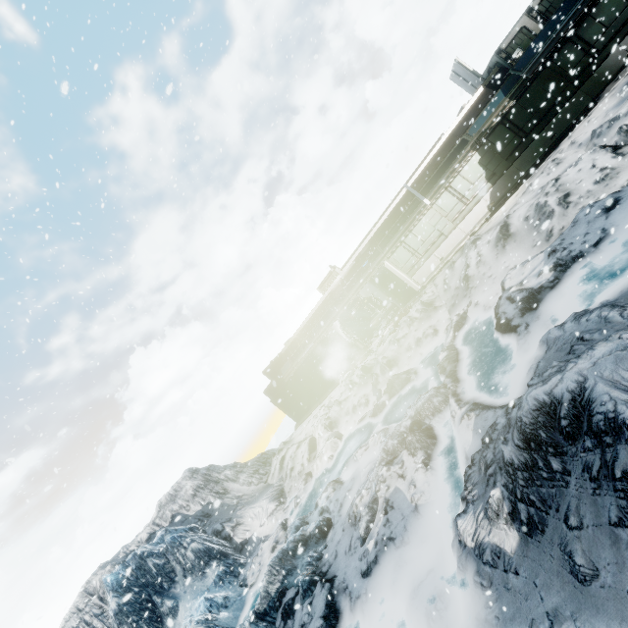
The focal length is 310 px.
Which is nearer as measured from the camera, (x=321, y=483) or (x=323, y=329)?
(x=321, y=483)

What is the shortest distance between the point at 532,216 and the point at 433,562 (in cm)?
1207

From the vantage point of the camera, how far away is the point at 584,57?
13430mm

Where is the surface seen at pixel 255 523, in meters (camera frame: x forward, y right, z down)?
(17.45, -3.25, 11.64)

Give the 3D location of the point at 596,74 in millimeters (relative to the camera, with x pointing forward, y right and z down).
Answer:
(13492, 12122, -10309)

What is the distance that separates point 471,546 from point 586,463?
9.33 ft

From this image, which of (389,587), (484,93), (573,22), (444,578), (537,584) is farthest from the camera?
(484,93)

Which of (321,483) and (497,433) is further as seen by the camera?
(321,483)

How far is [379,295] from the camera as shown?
63.0 feet

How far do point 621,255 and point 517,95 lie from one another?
1139 cm

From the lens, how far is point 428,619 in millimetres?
5535

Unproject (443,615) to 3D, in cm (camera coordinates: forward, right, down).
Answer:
(536, 220, 515)

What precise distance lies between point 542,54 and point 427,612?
19.9 m

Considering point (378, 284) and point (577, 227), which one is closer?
point (577, 227)

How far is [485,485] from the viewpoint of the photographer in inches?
229

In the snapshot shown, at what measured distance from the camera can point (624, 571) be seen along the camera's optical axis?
3332 mm

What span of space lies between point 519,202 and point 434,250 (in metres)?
4.64

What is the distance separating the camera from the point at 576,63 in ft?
44.5

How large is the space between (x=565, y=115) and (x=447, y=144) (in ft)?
17.5

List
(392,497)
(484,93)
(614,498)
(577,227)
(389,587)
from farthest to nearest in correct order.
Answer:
(484,93) → (577,227) → (392,497) → (389,587) → (614,498)

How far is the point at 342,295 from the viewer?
27.6m

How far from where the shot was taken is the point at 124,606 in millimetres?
15266

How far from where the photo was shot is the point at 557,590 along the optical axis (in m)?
3.91
